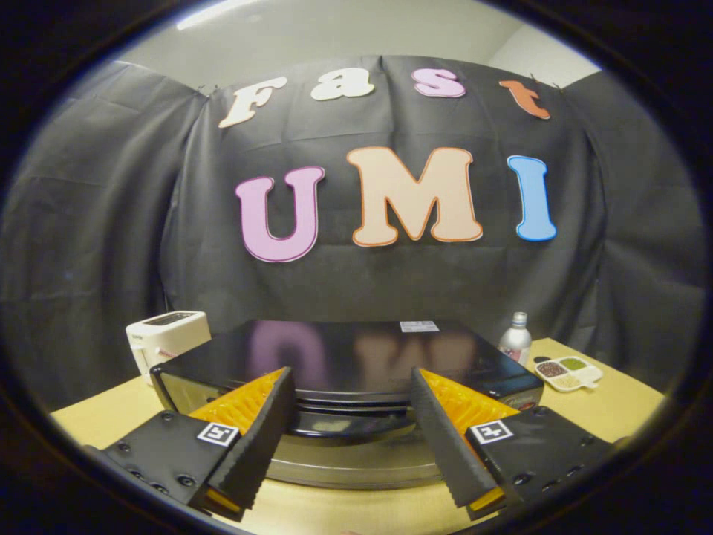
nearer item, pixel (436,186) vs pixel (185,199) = pixel (436,186)
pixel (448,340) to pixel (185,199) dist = 0.93m
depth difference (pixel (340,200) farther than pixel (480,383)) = 0.48m
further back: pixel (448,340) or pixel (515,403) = pixel (448,340)
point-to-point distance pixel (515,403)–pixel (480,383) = 0.04m
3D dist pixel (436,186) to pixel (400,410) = 0.60m
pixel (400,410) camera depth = 0.14m
